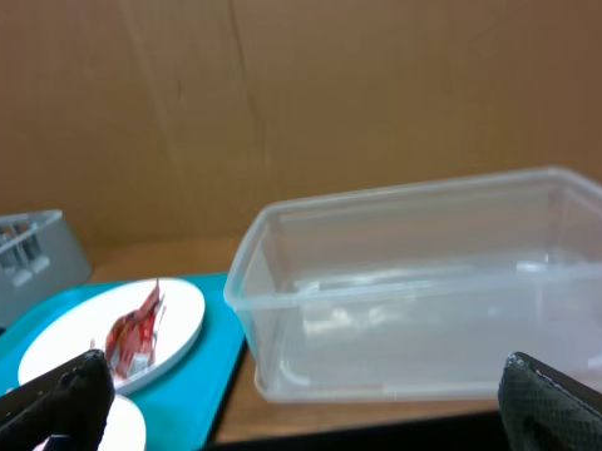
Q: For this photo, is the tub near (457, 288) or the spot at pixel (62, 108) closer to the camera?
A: The tub near (457, 288).
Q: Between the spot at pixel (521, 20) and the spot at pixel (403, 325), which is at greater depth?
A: The spot at pixel (521, 20).
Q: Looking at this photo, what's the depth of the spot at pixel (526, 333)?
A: 11.3 inches.
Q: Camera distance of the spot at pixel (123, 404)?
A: 11.6 inches.
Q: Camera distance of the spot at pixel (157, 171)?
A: 25.3 inches.
